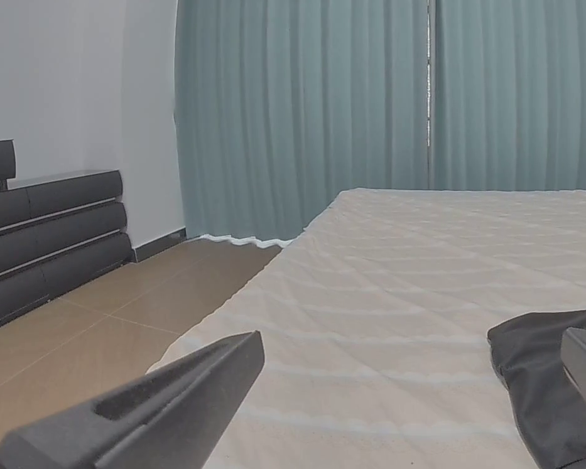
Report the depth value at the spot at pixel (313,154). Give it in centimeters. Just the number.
195.1

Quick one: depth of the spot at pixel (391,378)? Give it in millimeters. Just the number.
350

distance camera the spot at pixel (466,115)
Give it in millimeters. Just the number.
1530

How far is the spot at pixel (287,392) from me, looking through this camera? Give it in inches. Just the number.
14.0

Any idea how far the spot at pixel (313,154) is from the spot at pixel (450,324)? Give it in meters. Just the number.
1.651

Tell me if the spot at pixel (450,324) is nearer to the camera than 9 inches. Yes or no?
no

